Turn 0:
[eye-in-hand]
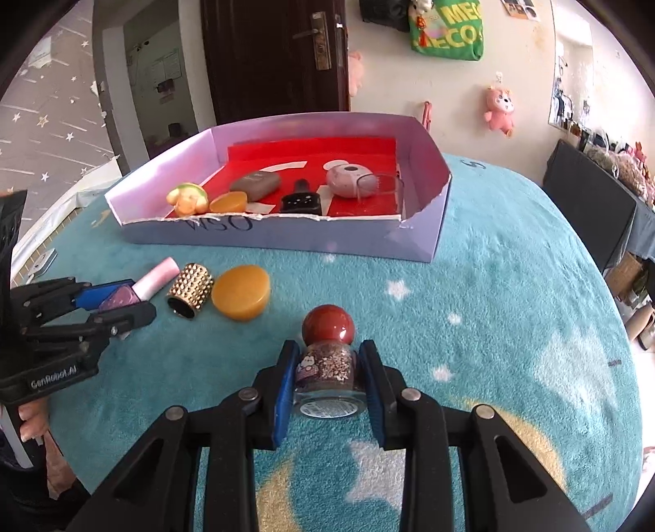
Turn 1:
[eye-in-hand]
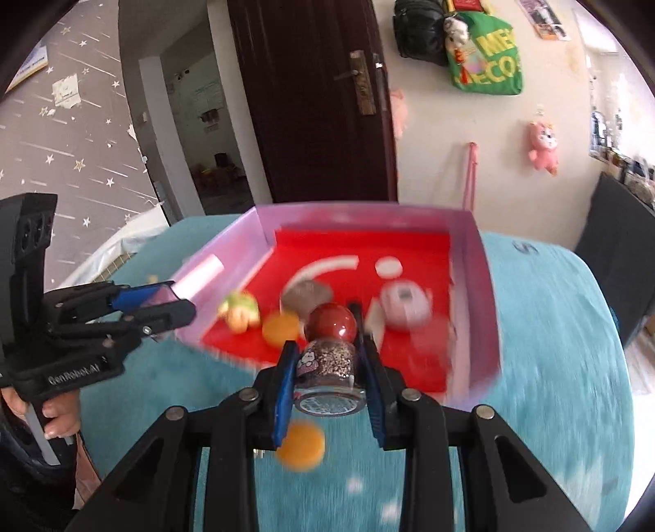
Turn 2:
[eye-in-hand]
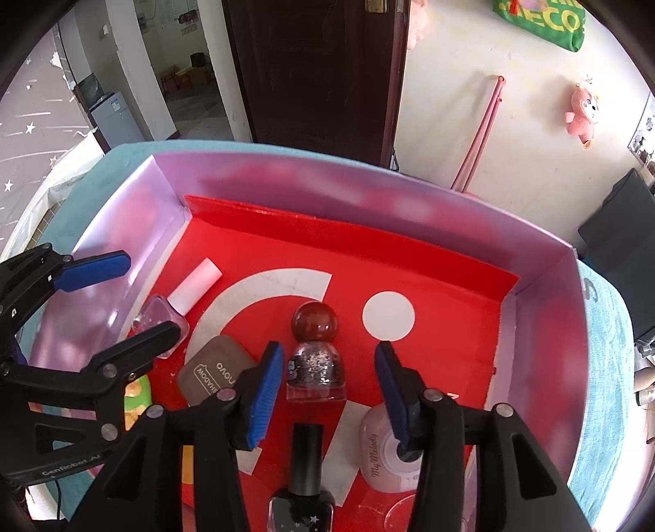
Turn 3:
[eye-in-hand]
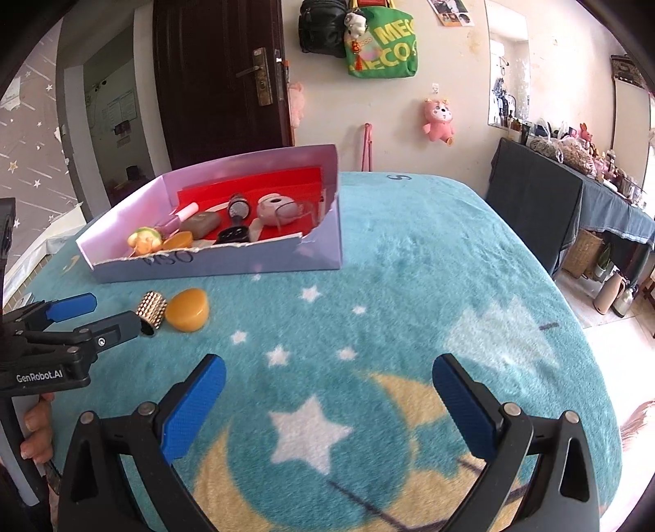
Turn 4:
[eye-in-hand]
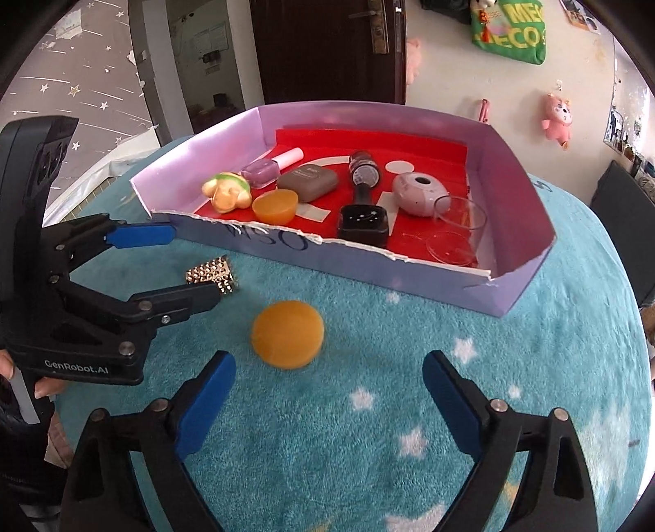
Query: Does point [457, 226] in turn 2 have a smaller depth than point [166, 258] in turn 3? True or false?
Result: true
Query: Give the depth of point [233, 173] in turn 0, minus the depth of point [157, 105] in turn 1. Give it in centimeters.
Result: -109
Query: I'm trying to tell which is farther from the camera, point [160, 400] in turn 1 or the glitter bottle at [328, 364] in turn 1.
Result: point [160, 400] in turn 1
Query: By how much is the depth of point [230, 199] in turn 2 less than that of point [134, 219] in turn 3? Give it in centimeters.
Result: 12
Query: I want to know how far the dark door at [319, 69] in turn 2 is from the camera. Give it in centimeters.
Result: 61
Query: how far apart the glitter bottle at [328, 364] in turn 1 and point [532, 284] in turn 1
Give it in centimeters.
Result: 29
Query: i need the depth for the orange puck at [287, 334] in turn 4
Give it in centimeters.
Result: 12
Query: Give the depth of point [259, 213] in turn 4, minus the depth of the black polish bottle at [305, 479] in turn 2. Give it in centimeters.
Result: 8
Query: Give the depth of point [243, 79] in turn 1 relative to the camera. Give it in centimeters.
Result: 96
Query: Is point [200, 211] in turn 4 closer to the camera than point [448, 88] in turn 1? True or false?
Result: true
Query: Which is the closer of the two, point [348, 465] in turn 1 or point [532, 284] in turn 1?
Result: point [348, 465] in turn 1
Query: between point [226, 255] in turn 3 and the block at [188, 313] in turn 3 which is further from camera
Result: point [226, 255] in turn 3
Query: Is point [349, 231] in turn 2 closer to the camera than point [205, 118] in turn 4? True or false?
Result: true
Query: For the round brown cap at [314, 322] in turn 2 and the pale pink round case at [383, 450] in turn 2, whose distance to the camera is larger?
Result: round brown cap
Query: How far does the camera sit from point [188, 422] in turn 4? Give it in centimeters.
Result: 6
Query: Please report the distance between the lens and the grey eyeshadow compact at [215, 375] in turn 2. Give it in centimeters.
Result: 12
